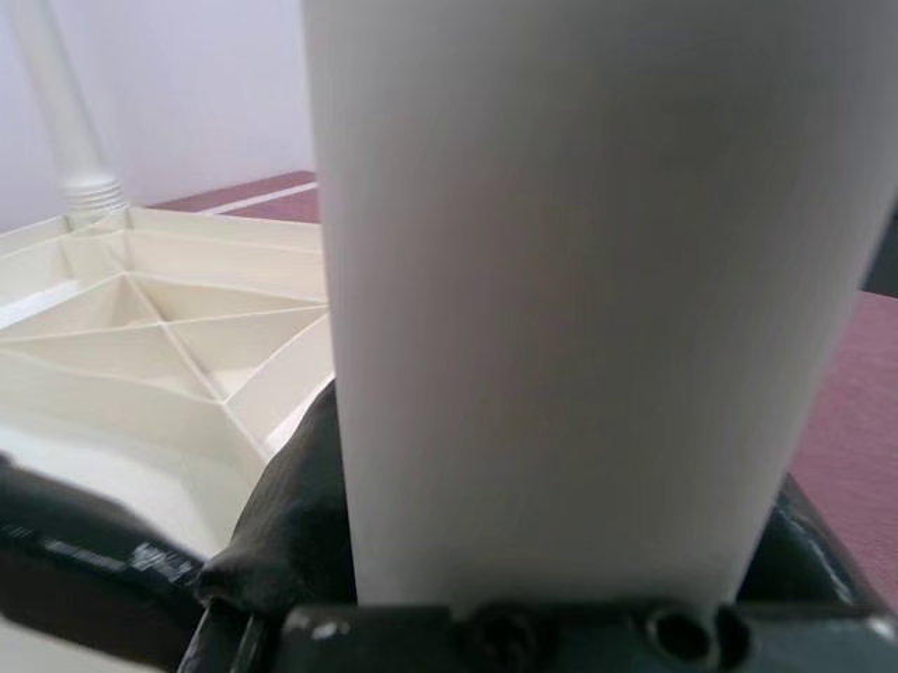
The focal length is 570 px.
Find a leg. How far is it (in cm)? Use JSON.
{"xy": [563, 279], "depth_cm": 5.0}
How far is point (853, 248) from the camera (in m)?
0.052
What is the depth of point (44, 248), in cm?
41.2
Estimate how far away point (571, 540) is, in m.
0.061
